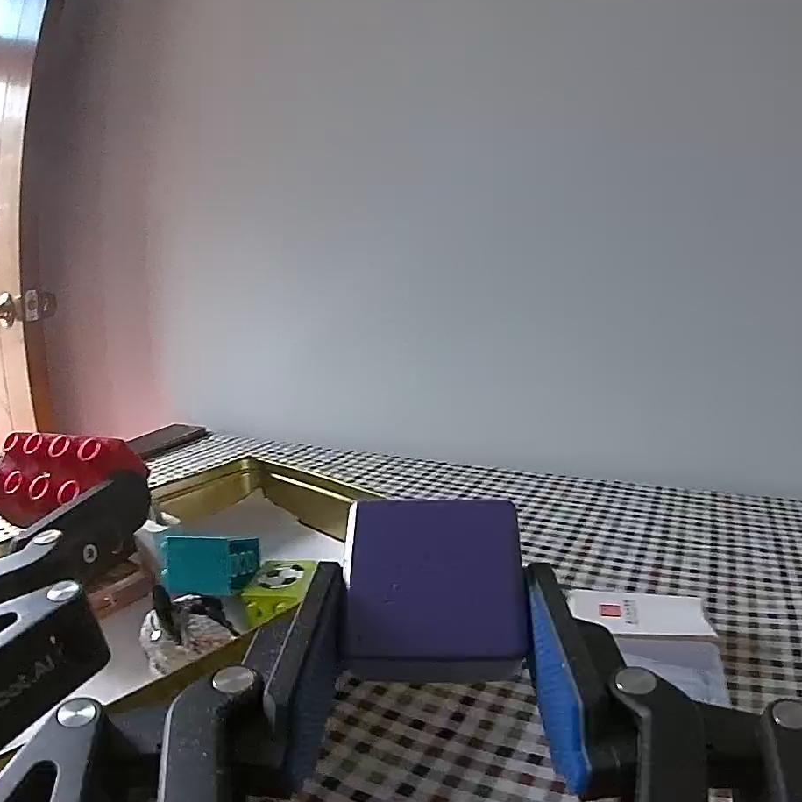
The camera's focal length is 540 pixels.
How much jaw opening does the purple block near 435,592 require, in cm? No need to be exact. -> 4 centimetres
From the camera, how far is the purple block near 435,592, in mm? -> 108 millimetres
